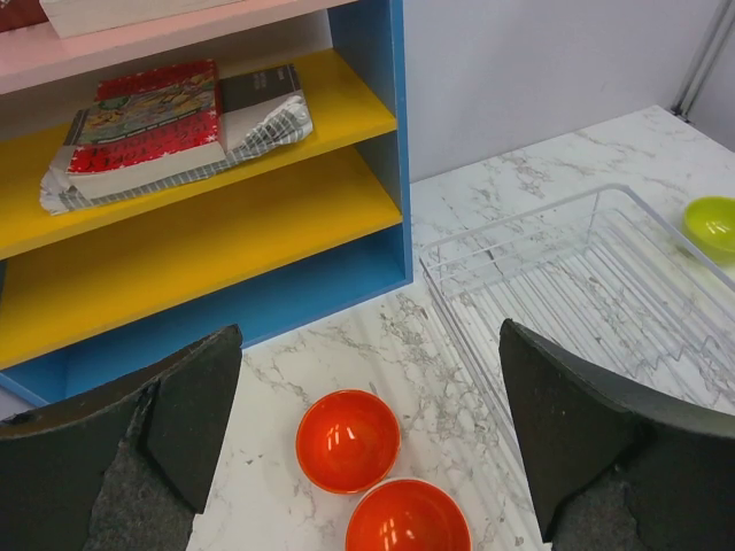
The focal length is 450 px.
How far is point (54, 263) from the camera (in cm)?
56.5
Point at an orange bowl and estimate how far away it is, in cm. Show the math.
Location: (348, 439)
Endpoints: (296, 441), (399, 441)
Apparent span = 399 - 296 = 103 px
Actual span ~ 11.0 cm
Distance from the camera = focal length * actual span / apparent span = 450 * 11.0 / 103 = 48.1 cm
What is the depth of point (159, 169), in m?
0.400
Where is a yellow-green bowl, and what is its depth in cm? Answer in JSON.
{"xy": [708, 215], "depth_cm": 66.3}
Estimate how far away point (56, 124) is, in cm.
52.1
